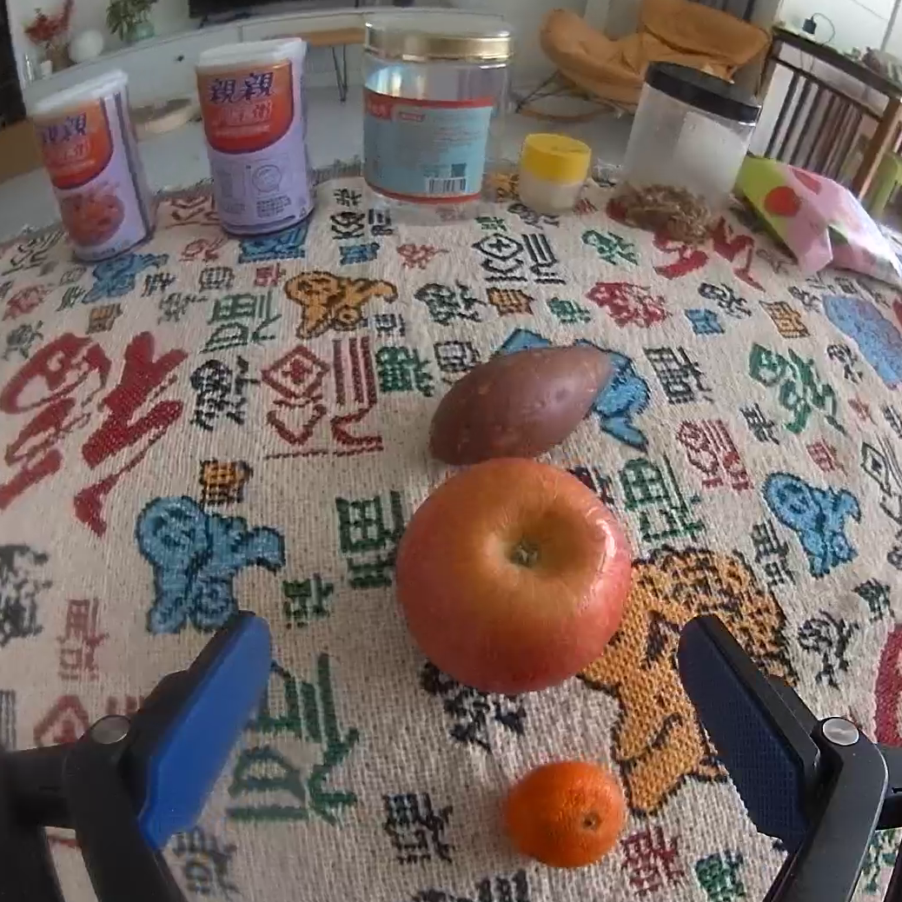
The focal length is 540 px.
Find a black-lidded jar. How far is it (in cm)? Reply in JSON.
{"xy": [692, 134], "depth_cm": 28.0}
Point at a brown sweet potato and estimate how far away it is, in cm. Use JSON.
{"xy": [522, 414], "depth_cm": 18.6}
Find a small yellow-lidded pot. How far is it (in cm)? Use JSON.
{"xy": [554, 170], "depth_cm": 30.6}
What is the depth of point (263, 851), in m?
0.121
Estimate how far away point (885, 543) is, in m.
0.203
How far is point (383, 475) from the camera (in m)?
0.200
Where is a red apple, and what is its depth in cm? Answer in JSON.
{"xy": [514, 573], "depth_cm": 12.6}
